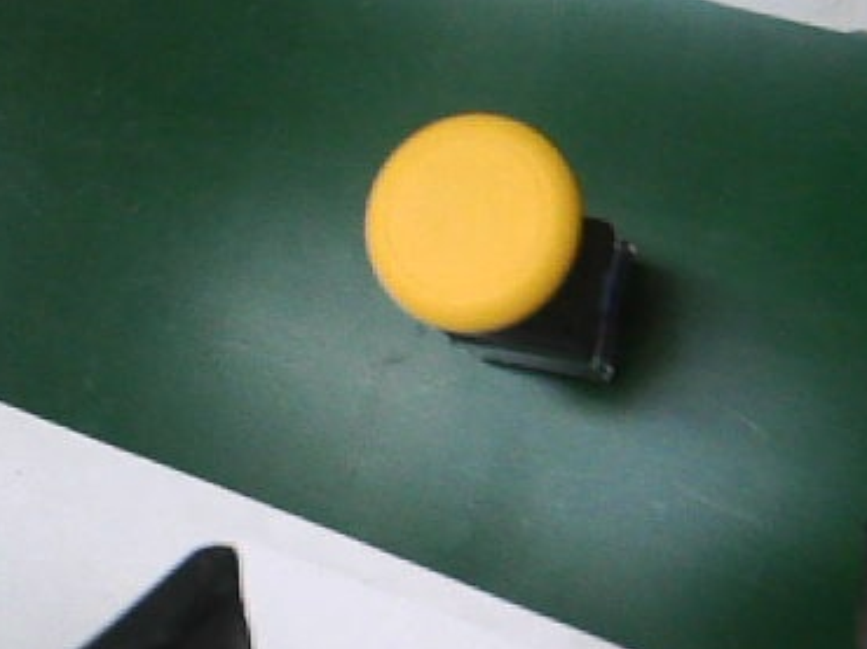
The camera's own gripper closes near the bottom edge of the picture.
Input: Say whether the yellow button is left of the gripper. Yes or no?
Output: Yes
Input: I need the approach-axis distance from the fingertips to the yellow button.
Output: Around 0.078 metres
Input: How much up or down, in tool terms, separates the jaws' aim from the yellow button?
Output: 0.023 metres up
